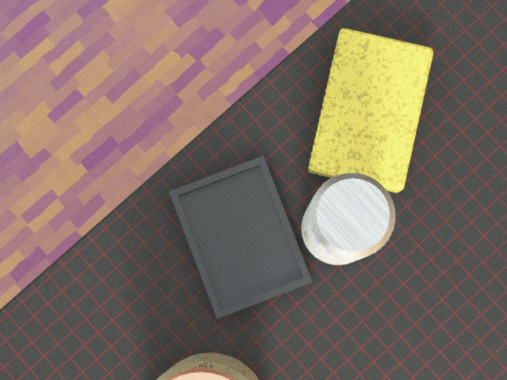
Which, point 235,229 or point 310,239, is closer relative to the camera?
point 310,239

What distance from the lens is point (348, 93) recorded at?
814 millimetres

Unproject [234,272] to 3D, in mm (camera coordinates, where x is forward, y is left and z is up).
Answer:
(823, 14, -60)

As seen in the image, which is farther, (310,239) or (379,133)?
(379,133)

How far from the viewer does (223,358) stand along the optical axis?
0.77 m

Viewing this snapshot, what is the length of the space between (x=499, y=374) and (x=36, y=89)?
103.0 cm

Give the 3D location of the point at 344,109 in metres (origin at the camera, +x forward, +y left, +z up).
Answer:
(0.813, -0.065, 0.058)

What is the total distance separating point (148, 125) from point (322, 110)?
2.882 ft

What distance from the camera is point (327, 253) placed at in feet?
2.37

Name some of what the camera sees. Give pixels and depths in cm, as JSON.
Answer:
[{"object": "tray", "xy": [240, 237], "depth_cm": 82.6}]

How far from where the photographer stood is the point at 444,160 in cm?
83.4

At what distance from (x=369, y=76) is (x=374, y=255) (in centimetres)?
13.0

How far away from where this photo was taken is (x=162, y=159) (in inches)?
65.50

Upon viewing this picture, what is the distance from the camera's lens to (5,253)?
1.65m

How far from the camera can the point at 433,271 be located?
82.6 cm

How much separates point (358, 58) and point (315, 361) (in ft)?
0.72

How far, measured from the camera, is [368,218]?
69.5 cm
